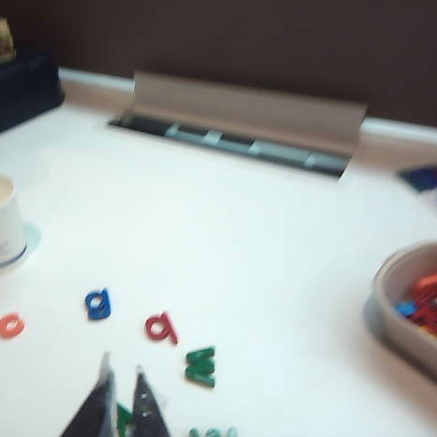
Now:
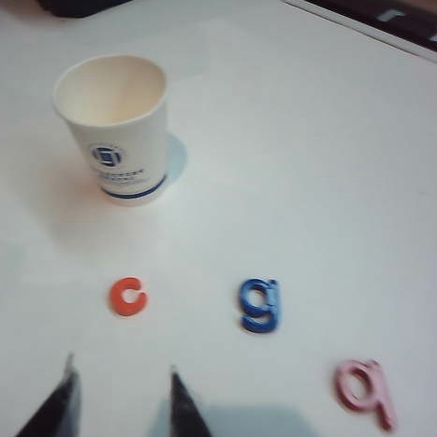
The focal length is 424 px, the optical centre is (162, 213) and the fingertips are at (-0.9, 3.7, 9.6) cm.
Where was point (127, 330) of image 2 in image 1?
[14, 345]
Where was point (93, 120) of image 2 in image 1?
out of view
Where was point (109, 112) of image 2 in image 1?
out of view
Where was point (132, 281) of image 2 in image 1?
[12, 315]
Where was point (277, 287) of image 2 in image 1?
[107, 291]
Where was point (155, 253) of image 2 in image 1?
[25, 295]
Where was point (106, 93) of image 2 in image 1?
out of view
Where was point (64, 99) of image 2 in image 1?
out of view
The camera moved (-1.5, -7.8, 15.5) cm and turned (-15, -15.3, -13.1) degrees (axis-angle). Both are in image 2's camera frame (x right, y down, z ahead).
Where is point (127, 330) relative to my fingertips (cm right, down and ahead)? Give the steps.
Same point in image 1: (14, 345)
Lens distortion: small
Corrected for the turn = (14, 345) rotated by (15, 15.3, 13.1) degrees = (124, 205)
Shift in y = 205 - 330 = -125 px
Pixels from centre = 205 - 213 = -8 px
Depth = (focal length * move down - pixels from centre * move ahead) / shift = (424 * (-7.8) - (-8) * 15.5) / (-125) = (-3307.2 - (-124)) / (-125) = -3183.2 / (-125) = 25.5 cm
Right of the camera = (x - centre x) * depth / focal length = (127 - 162) * 25.5 / 424 = -2.1 cm
Down from the camera = (y - centre y) * depth / focal length = (330 - 213) * 25.5 / 424 = 7.0 cm
From the fingertips = (right, down, depth) - fingertips = (-2.1, 7.0, 25.5) - (-0.9, 3.7, 9.6) = (-1.2, 3.3, 15.9) cm
Between the fingers? no
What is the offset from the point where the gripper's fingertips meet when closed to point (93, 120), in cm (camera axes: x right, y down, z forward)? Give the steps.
Same point in image 1: out of view, so can't triangulate
Estimated depth ≈ 29.9 cm
Right of the camera = (x - centre x) * depth / focal length = (93 - 162) * 29.9 / 424 = -4.9 cm
Down from the camera = (y - centre y) * depth / focal length = (120 - 213) * 29.9 / 424 = -6.6 cm
From the fingertips = (right, down, depth) - fingertips = (-4.9, -6.6, 29.9) - (-0.9, 3.7, 9.6) = (-4.0, -10.3, 20.3) cm
Between the fingers? no
